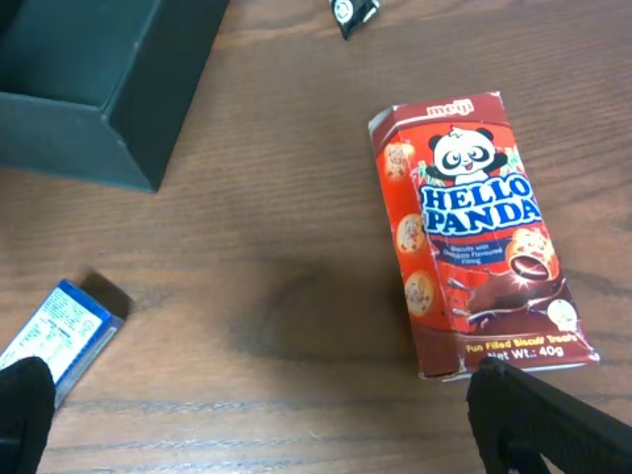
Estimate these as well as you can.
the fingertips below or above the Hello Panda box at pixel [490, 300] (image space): below
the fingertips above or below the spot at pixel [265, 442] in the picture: above
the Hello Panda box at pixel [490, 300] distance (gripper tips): 5.5 in
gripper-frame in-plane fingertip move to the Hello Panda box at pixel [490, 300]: 4.0 in to the right, then 1.3 in down
